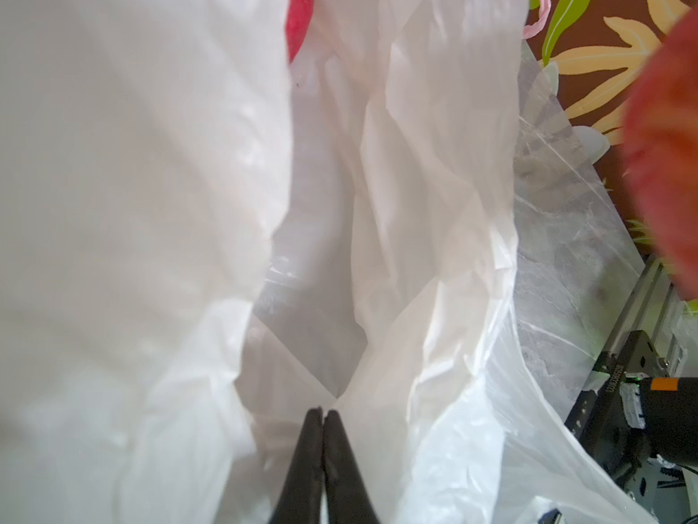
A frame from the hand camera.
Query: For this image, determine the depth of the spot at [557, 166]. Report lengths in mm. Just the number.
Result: 395
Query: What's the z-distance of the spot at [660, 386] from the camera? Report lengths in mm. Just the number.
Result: 280
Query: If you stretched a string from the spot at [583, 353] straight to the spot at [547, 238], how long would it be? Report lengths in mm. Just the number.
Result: 105
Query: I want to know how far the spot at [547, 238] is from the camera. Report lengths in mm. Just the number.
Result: 324
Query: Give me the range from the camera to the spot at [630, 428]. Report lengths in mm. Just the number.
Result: 280
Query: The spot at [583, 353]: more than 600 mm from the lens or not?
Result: No.
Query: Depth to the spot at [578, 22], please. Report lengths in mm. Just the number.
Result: 476
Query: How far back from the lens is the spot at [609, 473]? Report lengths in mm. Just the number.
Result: 246
